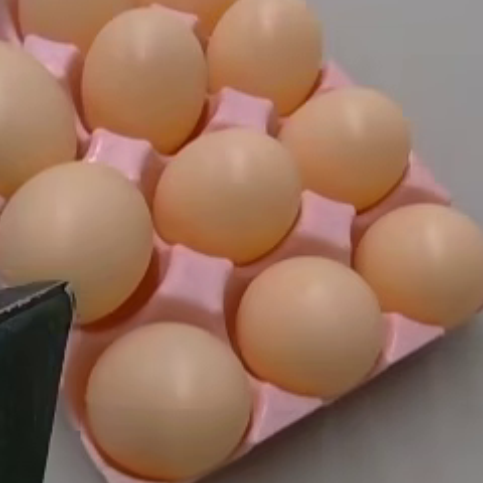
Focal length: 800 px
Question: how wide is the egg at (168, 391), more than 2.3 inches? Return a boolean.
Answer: false

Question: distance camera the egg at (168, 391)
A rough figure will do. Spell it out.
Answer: seven inches

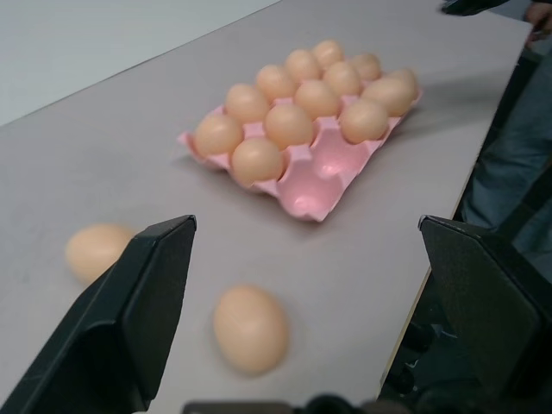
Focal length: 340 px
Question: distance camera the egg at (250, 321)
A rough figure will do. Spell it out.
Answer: six inches

